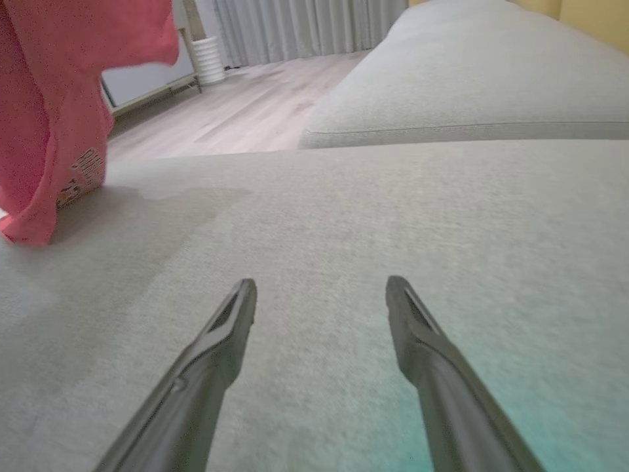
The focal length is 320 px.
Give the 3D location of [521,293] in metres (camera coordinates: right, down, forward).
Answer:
(0.087, 0.024, 0.133)

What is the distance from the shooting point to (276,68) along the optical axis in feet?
10.76

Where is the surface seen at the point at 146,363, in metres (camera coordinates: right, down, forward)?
(-0.075, 0.057, 0.139)

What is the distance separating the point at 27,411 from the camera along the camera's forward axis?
5.19 inches

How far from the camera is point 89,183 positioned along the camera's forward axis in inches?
12.15

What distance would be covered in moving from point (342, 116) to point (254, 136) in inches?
48.11

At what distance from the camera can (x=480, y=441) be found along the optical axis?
2.12 inches

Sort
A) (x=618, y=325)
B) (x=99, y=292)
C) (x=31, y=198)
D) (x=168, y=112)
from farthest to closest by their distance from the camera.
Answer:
(x=168, y=112), (x=31, y=198), (x=99, y=292), (x=618, y=325)

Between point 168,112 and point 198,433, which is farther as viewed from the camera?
point 168,112

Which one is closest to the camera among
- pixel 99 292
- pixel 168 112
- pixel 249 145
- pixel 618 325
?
pixel 618 325

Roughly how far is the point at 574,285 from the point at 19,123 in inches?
13.71

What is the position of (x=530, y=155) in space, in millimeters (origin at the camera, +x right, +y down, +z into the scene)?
(161, -60, 243)

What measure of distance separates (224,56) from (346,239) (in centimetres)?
425.1

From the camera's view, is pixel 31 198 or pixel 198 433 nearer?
pixel 198 433

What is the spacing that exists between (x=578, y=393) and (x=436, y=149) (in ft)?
0.75

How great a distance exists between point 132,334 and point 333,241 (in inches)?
4.44

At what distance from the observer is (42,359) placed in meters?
0.15

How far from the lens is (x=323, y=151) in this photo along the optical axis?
1.065 ft

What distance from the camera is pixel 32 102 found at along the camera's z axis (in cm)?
22.8

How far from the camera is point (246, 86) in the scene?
9.009ft

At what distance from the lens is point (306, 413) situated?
10.9cm

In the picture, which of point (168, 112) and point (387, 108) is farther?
point (168, 112)

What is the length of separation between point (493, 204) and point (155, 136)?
2.21 m
